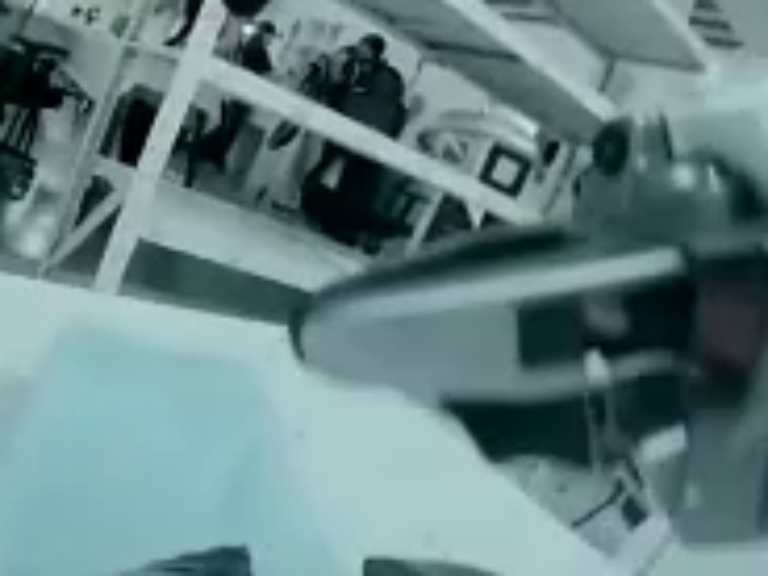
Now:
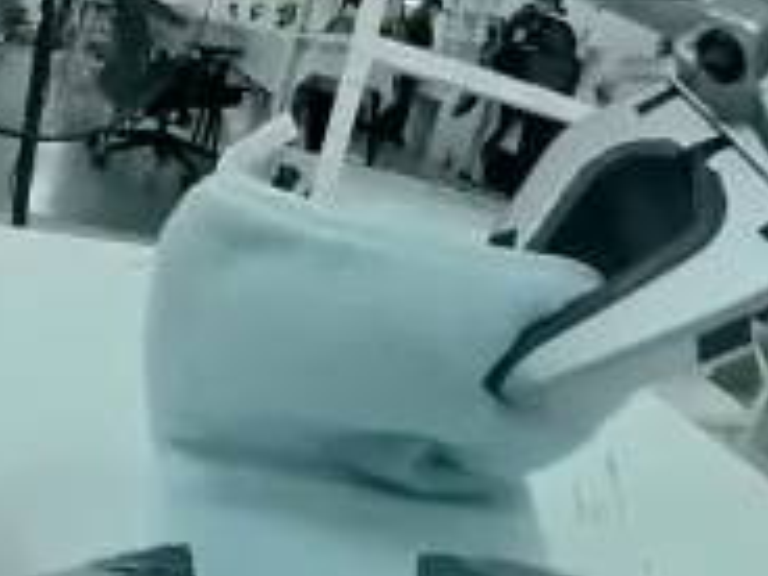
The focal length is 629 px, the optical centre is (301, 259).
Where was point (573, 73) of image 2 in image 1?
[398, 118]
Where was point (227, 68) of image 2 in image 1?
[51, 68]
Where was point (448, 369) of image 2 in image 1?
moved
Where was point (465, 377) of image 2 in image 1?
moved
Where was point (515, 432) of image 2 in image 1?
moved
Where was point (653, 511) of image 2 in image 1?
out of view
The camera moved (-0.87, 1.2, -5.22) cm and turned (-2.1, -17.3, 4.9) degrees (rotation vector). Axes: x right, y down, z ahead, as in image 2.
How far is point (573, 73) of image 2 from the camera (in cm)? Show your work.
Match in image 1: (398, 118)
Lens distortion: too large to triangulate
Depth by eye ≈ 261.5 cm
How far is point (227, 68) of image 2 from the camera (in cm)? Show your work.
Match in image 1: (51, 68)
Lens distortion: too large to triangulate
Depth by eye ≈ 263.8 cm
